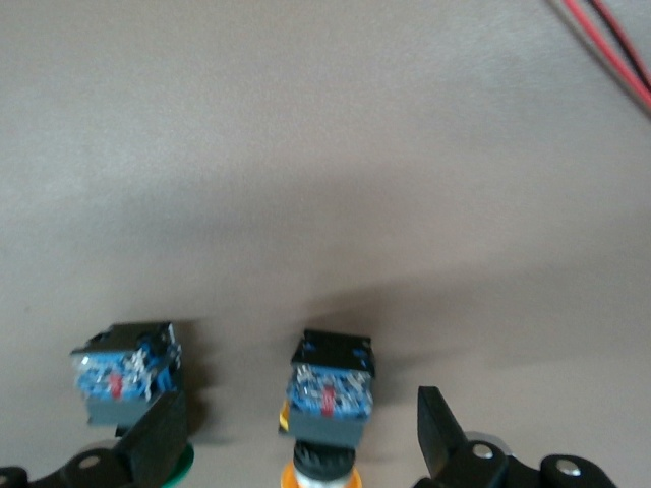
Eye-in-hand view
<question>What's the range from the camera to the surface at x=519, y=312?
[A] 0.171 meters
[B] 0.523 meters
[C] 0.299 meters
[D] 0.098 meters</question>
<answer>[A] 0.171 meters</answer>
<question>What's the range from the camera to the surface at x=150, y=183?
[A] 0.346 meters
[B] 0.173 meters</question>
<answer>[B] 0.173 meters</answer>
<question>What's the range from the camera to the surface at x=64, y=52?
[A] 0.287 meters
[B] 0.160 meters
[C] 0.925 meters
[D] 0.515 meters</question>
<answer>[B] 0.160 meters</answer>
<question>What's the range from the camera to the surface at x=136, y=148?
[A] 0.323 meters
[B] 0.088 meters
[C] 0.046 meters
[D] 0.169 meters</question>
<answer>[D] 0.169 meters</answer>
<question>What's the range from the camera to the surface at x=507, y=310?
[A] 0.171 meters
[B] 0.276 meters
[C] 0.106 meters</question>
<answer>[A] 0.171 meters</answer>
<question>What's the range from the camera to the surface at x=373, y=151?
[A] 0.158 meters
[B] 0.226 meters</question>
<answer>[A] 0.158 meters</answer>
